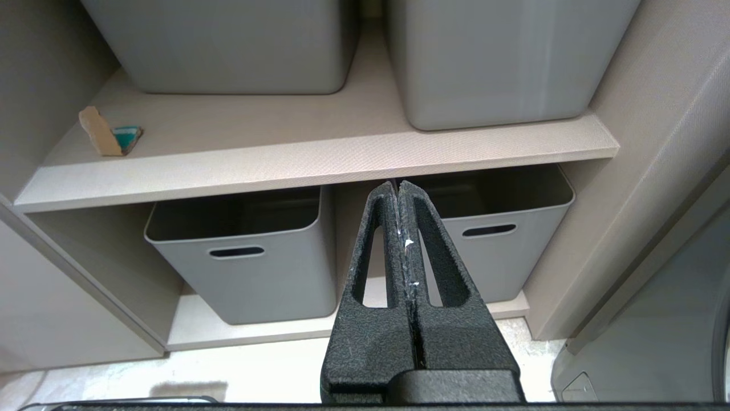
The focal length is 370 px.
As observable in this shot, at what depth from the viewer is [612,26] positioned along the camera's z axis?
36.0cm

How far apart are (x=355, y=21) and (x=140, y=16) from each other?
0.303 metres

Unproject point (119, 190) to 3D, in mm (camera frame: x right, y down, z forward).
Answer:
(-290, -20, 418)

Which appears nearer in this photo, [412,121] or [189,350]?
[412,121]

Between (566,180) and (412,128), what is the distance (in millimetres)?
254

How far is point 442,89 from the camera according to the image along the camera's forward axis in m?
0.408

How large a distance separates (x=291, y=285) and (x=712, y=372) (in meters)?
0.538

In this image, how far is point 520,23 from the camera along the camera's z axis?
1.147ft

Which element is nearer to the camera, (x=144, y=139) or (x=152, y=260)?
(x=144, y=139)

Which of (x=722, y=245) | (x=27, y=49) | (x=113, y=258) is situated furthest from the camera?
(x=113, y=258)

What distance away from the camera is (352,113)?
49.4 centimetres

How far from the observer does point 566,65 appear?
392mm

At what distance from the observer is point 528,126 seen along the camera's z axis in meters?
0.454

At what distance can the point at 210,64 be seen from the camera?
19.52 inches

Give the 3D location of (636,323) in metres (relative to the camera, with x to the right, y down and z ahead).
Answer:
(0.338, 0.146, 0.448)

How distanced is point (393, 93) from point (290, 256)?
286 mm

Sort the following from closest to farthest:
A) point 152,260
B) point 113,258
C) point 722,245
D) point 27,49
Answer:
point 722,245, point 27,49, point 113,258, point 152,260

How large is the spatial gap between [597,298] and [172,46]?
75.0cm

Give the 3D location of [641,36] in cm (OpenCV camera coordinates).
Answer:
(28.6, -17.9, 37.1)

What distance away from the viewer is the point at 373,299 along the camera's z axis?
0.767 meters

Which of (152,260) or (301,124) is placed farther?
(152,260)

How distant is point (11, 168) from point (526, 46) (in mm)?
585

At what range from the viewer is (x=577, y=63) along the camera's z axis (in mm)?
389
